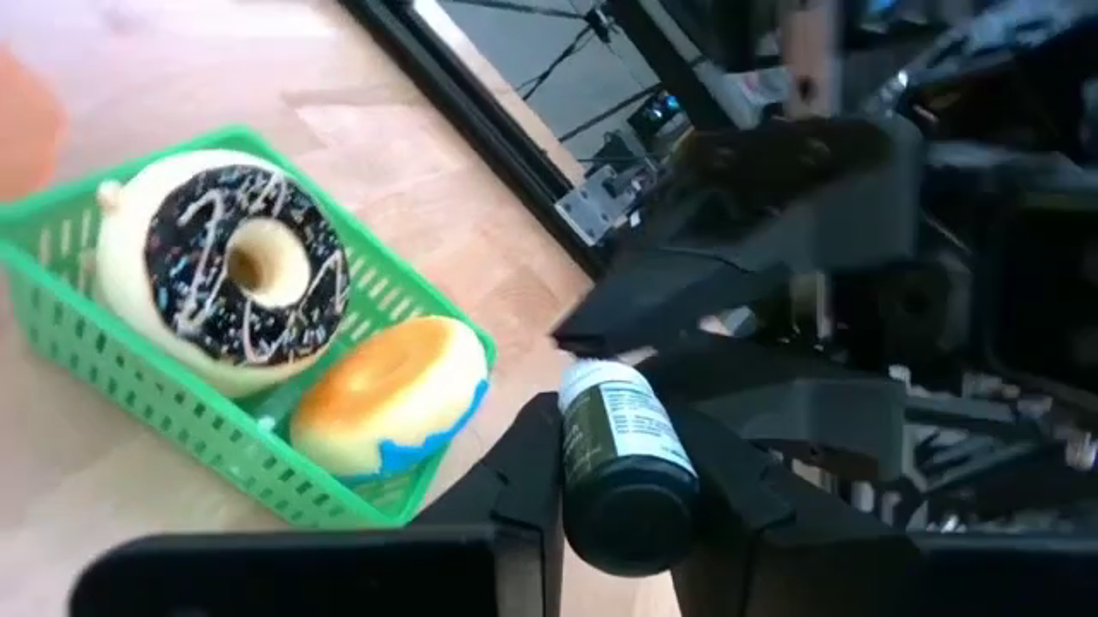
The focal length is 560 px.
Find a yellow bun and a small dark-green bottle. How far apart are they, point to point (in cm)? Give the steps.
Yellow bun: pixel (386, 393), depth ≈ 20.0 cm
Small dark-green bottle: pixel (621, 449), depth ≈ 7.6 cm
Offset across the image ≈ 7.0 cm
Depth offset = 20.0 − 7.6 = 12.4 cm
Straight-line distance = √(offset across the image² + depth offset²) = √(7.0² + 12.4²) = 14.2 cm
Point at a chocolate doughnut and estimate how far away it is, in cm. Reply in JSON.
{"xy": [232, 257], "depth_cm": 18.1}
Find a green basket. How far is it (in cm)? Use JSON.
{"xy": [103, 367], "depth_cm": 17.9}
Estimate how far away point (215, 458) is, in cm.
19.8
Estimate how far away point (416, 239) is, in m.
0.37
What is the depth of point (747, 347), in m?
0.15
